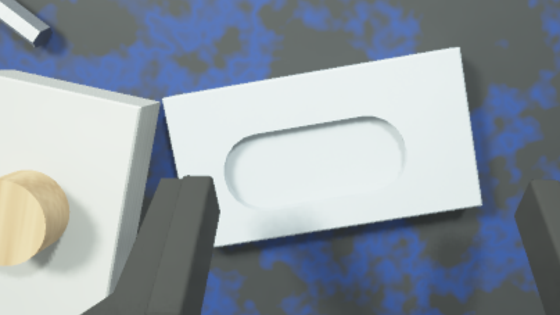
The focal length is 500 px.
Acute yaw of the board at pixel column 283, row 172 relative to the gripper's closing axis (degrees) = 11
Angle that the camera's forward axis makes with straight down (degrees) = 14
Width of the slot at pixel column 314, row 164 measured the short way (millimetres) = 21
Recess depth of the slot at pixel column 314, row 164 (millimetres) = 3
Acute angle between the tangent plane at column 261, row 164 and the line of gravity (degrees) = 90
